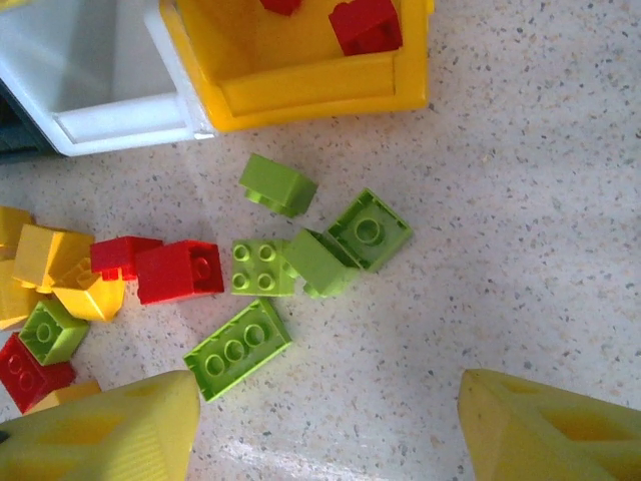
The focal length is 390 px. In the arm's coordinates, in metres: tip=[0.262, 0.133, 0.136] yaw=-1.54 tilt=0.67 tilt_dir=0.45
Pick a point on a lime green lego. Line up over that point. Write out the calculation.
Lime green lego: pixel (254, 336)
Spot straight below the gripper: (399, 339)
Offset right in the picture ≈ -0.082 m
Offset up in the picture ≈ 0.002 m
Picture right, in the arm's axes = (cos(yaw), sin(yaw)) = (cos(-1.54), sin(-1.54)) = (0.031, -1.000)
Picture up, in the arm's axes = (-sin(yaw), cos(yaw)) = (1.000, 0.031)
Move = offset right × picture right + offset up × picture up = -0.082 × (0.031, -1.000) + 0.002 × (1.000, 0.031) = (-0.001, 0.082) m
Target = tip + move = (0.262, 0.133) + (-0.001, 0.082) = (0.261, 0.215) m
Distance to move = √((-0.001)² + 0.082²) = 0.082 m
Lined up before moving (within 0.02 m)? 0.082 ≥ 0.02, so no
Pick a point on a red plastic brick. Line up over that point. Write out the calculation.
Red plastic brick: pixel (176, 271)
Spot straight below the gripper: (399, 339)
Offset right in the picture ≈ -0.120 m
Offset up in the picture ≈ 0.039 m
Picture right, in the arm's axes = (cos(yaw), sin(yaw)) = (cos(-1.54), sin(-1.54)) = (0.031, -1.000)
Picture up, in the arm's axes = (-sin(yaw), cos(yaw)) = (1.000, 0.031)
Move = offset right × picture right + offset up × picture up = -0.120 × (0.031, -1.000) + 0.039 × (1.000, 0.031) = (0.035, 0.121) m
Target = tip + move = (0.262, 0.133) + (0.035, 0.121) = (0.297, 0.254) m
Distance to move = √(0.035² + 0.121²) = 0.126 m
Lined up before moving (within 0.02 m)? 0.126 ≥ 0.02, so no
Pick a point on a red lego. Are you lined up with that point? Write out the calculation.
Red lego: pixel (112, 256)
Spot straight below the gripper: (399, 339)
Offset right in the picture ≈ -0.168 m
Offset up in the picture ≈ 0.050 m
Picture right, in the arm's axes = (cos(yaw), sin(yaw)) = (cos(-1.54), sin(-1.54)) = (0.031, -1.000)
Picture up, in the arm's axes = (-sin(yaw), cos(yaw)) = (1.000, 0.031)
Move = offset right × picture right + offset up × picture up = -0.168 × (0.031, -1.000) + 0.050 × (1.000, 0.031) = (0.045, 0.170) m
Target = tip + move = (0.262, 0.133) + (0.045, 0.170) = (0.307, 0.303) m
Distance to move = √(0.045² + 0.170²) = 0.176 m
Lined up (within 0.02 m)? 0.176 ≥ 0.02, so no
